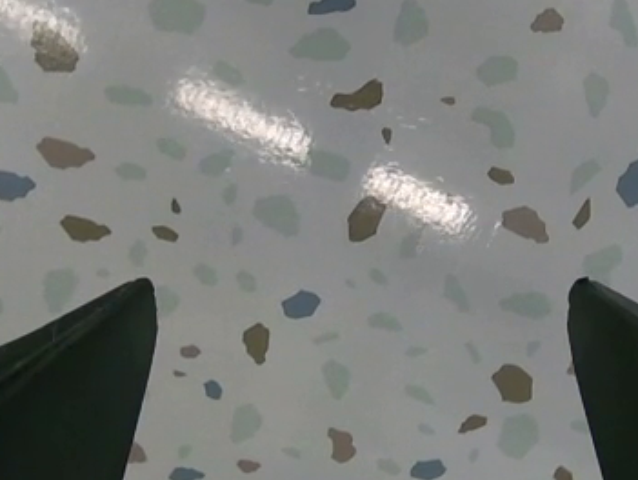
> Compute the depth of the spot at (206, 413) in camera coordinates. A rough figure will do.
Approximately 32 centimeters.
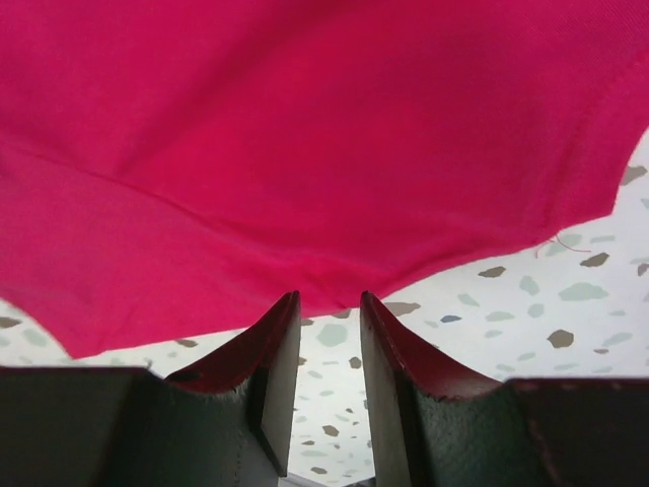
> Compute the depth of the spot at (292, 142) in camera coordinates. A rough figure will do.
Approximately 16 centimeters.
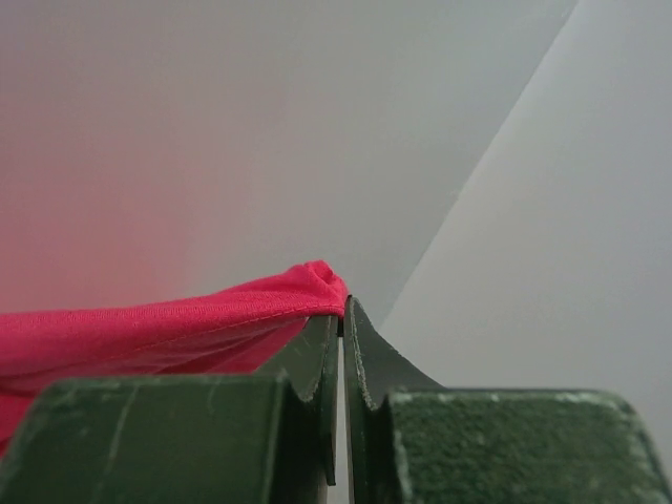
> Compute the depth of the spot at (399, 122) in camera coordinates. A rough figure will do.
Approximately 49 centimeters.
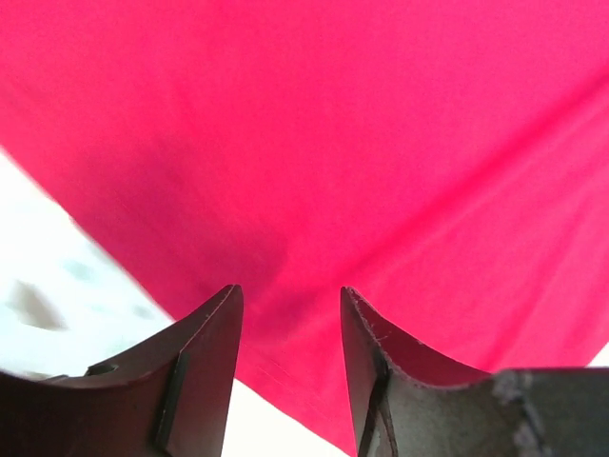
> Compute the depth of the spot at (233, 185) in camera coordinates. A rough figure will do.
Approximately 18 centimeters.
